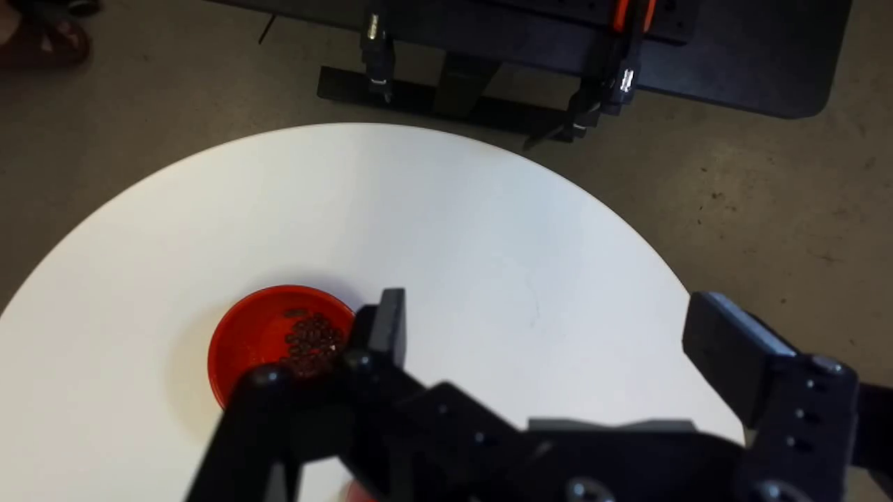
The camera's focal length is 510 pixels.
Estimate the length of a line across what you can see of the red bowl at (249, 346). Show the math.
Actual size: about 13.5 cm
Edge pixels: (207, 368), (332, 296)
Size in pixels = sqrt((332 - 207)^2 + (368 - 296)^2) = 144 px
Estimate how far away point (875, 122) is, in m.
1.386
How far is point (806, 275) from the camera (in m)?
1.408
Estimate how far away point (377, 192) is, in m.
0.556
